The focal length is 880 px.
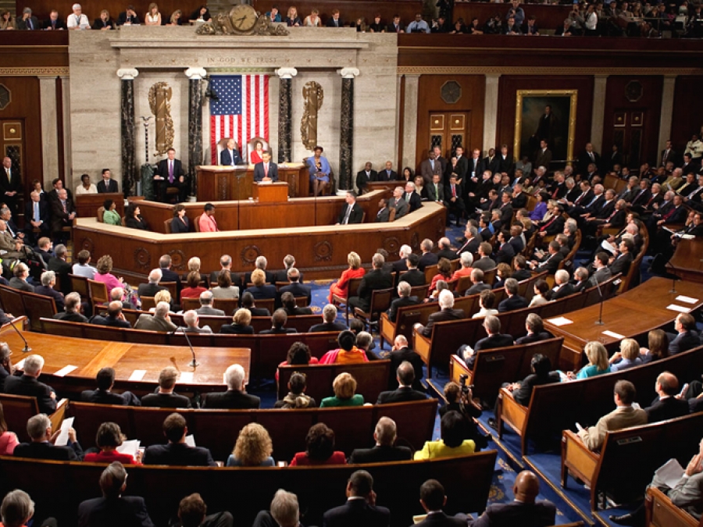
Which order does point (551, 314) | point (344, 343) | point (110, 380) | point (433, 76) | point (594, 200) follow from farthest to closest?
point (433, 76)
point (594, 200)
point (551, 314)
point (344, 343)
point (110, 380)

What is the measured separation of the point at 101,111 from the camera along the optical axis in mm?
16016

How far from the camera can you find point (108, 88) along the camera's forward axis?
52.4 ft

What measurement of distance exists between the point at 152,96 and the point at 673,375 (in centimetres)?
1193

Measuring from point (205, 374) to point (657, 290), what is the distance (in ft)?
18.0

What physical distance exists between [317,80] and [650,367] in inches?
449

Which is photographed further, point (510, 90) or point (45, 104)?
point (510, 90)

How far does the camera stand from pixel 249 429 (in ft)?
17.9

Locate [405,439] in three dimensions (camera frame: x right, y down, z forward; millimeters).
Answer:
(399, 1293, 6458)

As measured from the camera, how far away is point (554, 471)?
277 inches

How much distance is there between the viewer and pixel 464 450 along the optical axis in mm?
5902

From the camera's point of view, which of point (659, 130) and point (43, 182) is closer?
point (43, 182)

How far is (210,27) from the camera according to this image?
16065mm

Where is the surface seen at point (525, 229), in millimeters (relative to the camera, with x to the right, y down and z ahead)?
(2728, -528, 13853)

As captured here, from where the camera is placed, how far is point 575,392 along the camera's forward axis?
23.2 ft

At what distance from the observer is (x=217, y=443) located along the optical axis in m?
6.24

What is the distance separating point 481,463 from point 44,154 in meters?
12.7

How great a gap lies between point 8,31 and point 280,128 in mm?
5221

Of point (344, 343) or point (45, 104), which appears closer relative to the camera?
point (344, 343)

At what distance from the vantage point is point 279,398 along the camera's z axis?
24.0ft

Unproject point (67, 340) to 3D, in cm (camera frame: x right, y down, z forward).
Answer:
(-254, 68, 775)

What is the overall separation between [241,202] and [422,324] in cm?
566

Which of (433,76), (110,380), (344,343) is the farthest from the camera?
(433,76)
